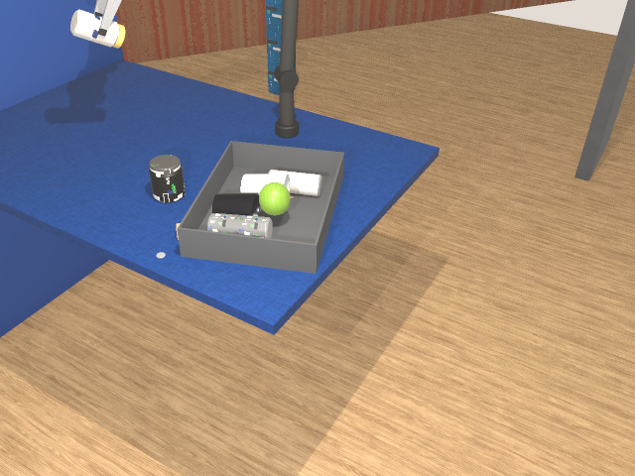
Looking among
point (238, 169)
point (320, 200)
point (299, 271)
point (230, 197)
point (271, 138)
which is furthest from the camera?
point (271, 138)

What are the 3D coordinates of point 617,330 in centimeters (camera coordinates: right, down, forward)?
(109.3, 33.8, 229.8)

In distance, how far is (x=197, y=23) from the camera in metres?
4.316

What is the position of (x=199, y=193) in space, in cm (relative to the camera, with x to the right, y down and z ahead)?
(-26.9, -10.1, 144.2)

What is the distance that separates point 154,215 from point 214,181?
0.542 ft

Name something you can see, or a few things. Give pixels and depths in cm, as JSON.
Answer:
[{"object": "can", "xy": [303, 182], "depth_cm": 154.4}]

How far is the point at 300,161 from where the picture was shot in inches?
64.62

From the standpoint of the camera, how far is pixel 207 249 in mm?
1351

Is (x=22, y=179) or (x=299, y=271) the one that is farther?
(x=22, y=179)

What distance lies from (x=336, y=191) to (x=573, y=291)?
1371mm

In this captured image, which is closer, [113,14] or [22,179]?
[113,14]

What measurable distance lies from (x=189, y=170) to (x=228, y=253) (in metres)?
0.417

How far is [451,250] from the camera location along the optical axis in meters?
2.667

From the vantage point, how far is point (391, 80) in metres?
4.113

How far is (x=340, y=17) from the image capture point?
15.587ft

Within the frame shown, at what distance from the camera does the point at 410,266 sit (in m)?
2.577

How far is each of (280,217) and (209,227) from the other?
0.201 meters

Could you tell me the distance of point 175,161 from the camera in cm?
151.7
